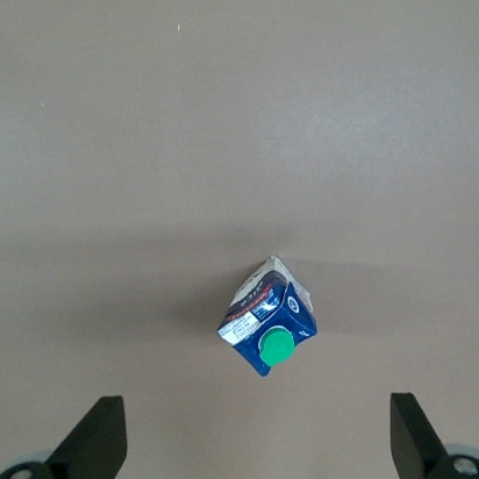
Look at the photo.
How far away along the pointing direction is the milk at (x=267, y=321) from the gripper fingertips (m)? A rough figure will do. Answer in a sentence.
To be level with the milk at (x=267, y=321), the gripper must still advance 0.26 m.

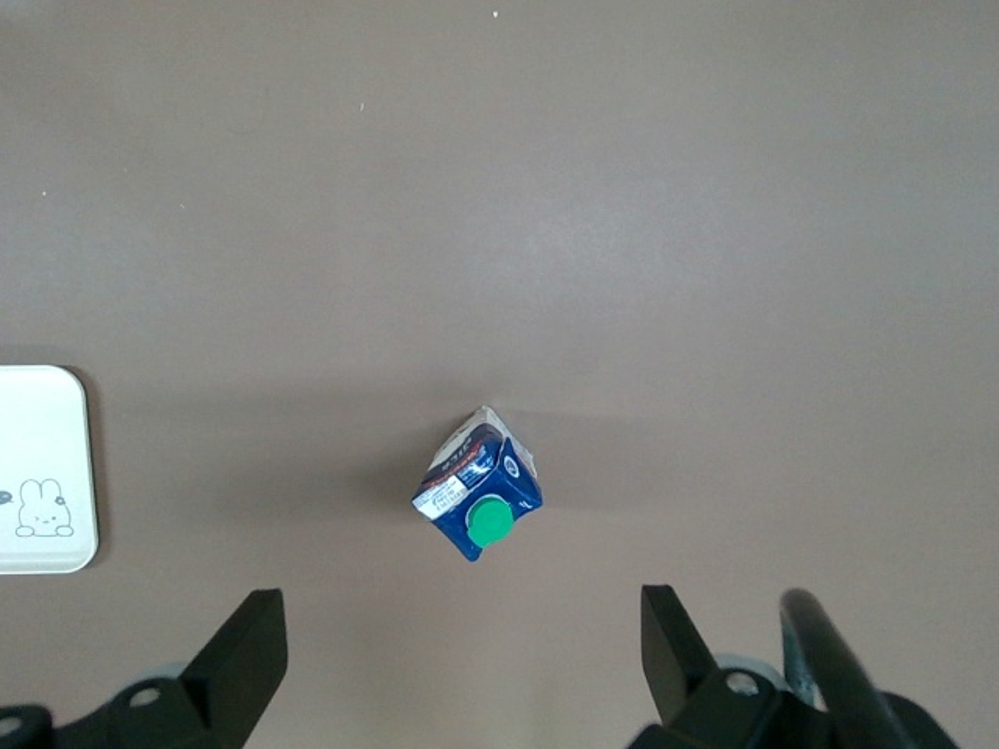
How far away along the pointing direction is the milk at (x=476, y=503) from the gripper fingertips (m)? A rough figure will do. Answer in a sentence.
To be level with the milk at (x=476, y=503), the gripper must still advance 0.27 m.

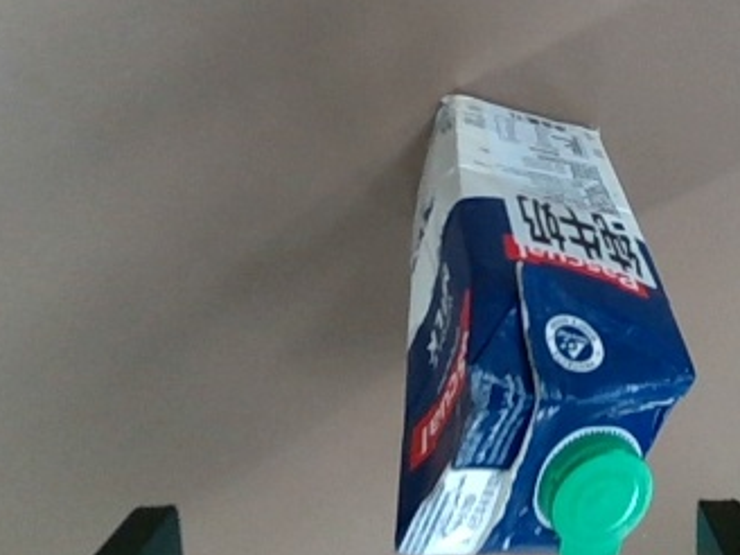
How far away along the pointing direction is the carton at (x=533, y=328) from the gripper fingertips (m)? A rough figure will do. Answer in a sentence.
To be level with the carton, the gripper must still advance 0.08 m.

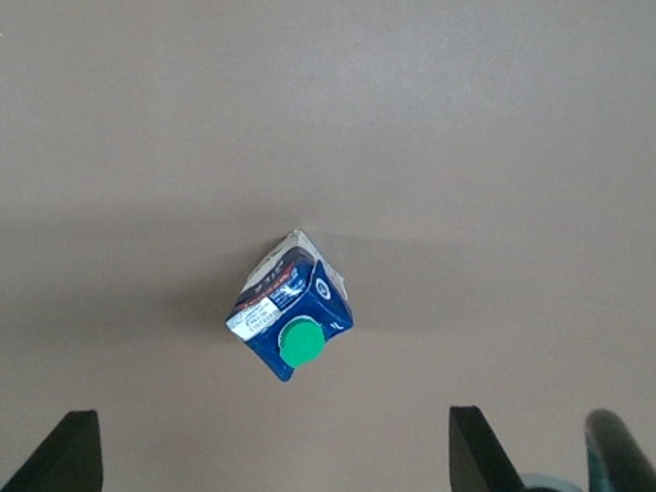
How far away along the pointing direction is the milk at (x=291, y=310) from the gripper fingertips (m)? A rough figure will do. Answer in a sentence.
To be level with the milk at (x=291, y=310), the gripper must still advance 0.27 m.

